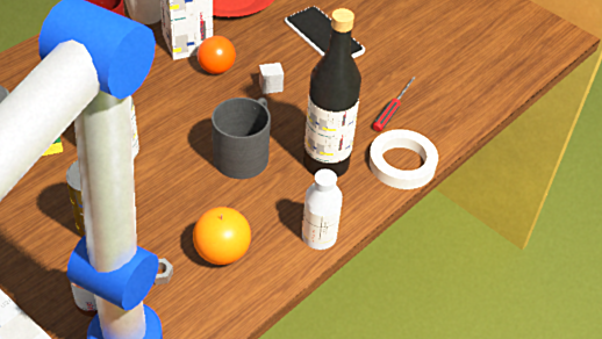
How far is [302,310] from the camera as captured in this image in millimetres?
2029

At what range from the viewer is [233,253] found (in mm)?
1238

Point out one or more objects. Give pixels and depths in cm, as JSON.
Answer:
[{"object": "bottle", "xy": [322, 211], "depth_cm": 124.2}, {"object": "block", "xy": [271, 78], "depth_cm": 150.5}, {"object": "phone", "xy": [317, 30], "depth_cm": 164.0}]

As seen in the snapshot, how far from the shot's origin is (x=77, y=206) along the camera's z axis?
4.058ft

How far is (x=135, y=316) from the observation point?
3.612 feet

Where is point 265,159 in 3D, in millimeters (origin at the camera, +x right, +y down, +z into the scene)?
(-56, -16, 1393)

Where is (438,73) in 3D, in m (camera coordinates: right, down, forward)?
(0.252, -0.176, 1.590)

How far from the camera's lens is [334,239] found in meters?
1.31

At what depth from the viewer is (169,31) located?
1551mm

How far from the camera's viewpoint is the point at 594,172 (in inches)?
93.49

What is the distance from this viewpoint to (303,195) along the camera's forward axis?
1.38 metres
